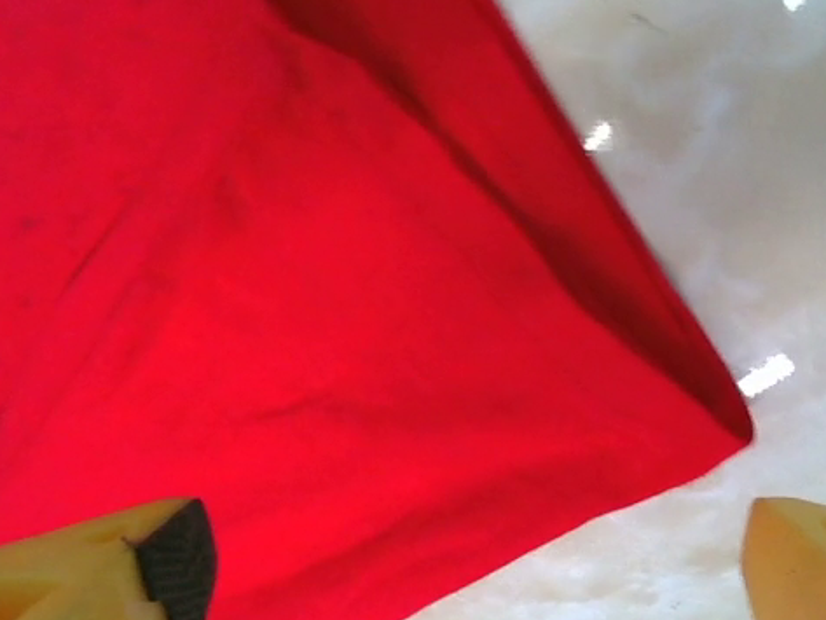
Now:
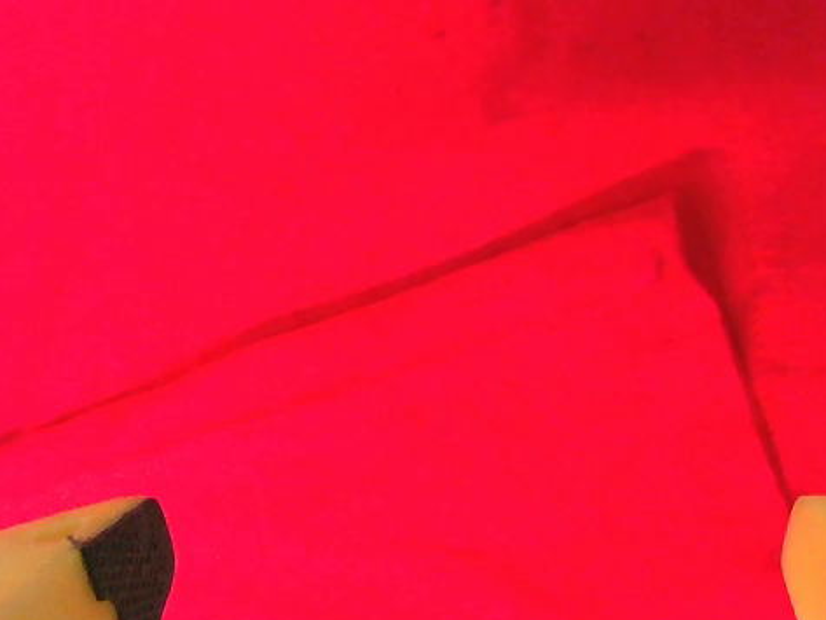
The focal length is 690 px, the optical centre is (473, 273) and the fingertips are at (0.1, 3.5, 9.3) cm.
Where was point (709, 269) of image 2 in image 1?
[344, 31]
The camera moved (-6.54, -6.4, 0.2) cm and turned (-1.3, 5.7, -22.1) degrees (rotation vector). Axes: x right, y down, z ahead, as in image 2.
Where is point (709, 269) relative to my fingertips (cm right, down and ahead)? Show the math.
In image 1: (344, 31)
Lens distortion: small
Without the rotation = (344, 31) rotated by (1.3, -5.7, 22.1) degrees = (379, -36)
Parallax in x = 379 − 709 = -330 px
Pixels from centre = 379 − 473 = -94 px
Depth = (focal length × move right − pixels from centre × move ahead) / parallax = (690 × (-6.54) − (-94) × 0.2) / (-330) = (-4512.6 − (-18.8)) / (-330) = -4493.8 / (-330) = 13.6 cm
Right of the camera = (x − centre x) × depth / focal length = (709 − 473) × 13.6 / 690 = 4.7 cm
Down from the camera = (y − centre y) × depth / focal length = (269 − 273) × 13.6 / 690 = -0.1 cm
Offset = (right, down, depth) − fingertips = (4.7, -0.1, 13.6) − (0.1, 3.5, 9.3) = (4.6, -3.6, 4.3) cm
Between the fingers? no
